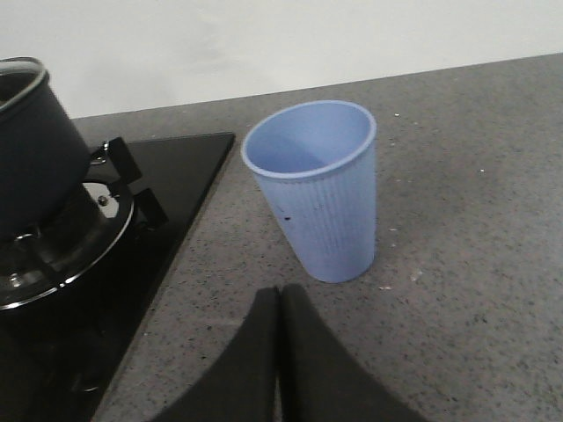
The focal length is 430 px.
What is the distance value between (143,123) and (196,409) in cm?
58.2

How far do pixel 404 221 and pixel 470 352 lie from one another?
0.376 feet

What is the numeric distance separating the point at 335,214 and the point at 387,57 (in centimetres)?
33.0

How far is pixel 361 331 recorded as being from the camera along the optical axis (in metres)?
0.27

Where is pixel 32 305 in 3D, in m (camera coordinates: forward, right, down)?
(0.357, -0.208, 0.085)

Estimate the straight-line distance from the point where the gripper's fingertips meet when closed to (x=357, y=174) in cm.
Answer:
13.9

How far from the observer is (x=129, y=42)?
0.56 metres

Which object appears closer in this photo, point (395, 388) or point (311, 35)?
point (395, 388)

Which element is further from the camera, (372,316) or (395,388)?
(372,316)

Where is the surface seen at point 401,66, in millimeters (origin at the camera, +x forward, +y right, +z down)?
(520, 140, -163)

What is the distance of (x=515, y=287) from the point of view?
0.887ft

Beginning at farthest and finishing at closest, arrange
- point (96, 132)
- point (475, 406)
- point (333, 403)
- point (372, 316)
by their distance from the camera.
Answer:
point (96, 132) > point (372, 316) > point (475, 406) > point (333, 403)

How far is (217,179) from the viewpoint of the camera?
45.0cm

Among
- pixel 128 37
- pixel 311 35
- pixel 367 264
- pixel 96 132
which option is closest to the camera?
pixel 367 264

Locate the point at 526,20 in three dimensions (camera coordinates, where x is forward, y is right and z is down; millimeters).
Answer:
(459, 256, -192)

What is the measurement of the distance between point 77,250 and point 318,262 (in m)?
0.23

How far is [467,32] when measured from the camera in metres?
0.48

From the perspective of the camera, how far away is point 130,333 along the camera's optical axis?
0.31 m

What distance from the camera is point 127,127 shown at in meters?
0.60

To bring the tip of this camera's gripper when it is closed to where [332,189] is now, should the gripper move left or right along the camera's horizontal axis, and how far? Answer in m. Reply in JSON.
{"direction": "right", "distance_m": 0.026}

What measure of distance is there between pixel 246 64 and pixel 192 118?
0.10 metres

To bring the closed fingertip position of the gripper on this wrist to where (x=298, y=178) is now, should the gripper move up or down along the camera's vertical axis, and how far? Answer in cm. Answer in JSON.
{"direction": "up", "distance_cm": 4.5}

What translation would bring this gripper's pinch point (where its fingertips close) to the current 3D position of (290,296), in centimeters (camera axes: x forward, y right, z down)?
(-1.1, 0.1, -0.8)

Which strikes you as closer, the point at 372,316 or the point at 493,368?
the point at 493,368

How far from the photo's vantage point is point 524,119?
399mm

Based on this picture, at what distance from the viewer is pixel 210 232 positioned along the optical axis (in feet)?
1.26

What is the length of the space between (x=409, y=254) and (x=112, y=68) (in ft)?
1.58
